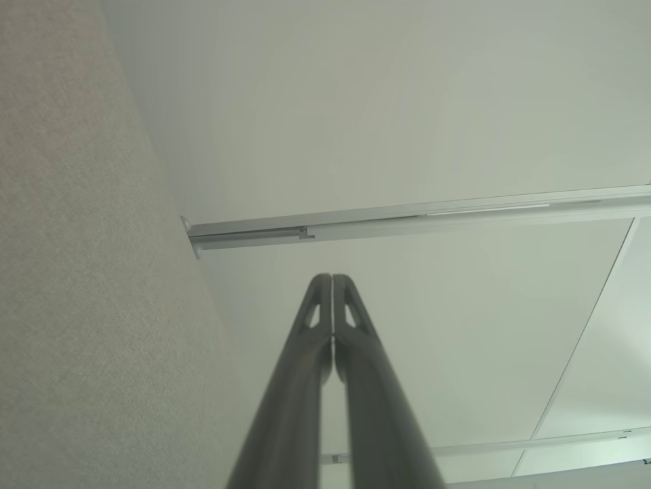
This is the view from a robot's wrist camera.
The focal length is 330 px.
Question: Looking at this photo, is the surface at (x=456, y=317) or the surface at (x=502, y=241) farther from where the picture was taken?
Answer: surface at (x=456, y=317)

Question: I wonder if the surface at (x=437, y=199) is further away from the camera than the surface at (x=407, y=24). Yes or no?
Answer: Yes

Question: Give me the range from the camera to the surface at (x=296, y=219). Report lengths in cm.
Answer: 70.3

Question: Tell me the distance from the viewpoint to the surface at (x=480, y=81). Report lengths in cm.
Answer: 54.1

Question: From this vantage point, how far off is the surface at (x=479, y=291)? Report lengths in cm.
Answer: 77.7

Question: distance the surface at (x=296, y=219) and the surface at (x=479, y=291)
Report lengths in cm.
Answer: 45.9

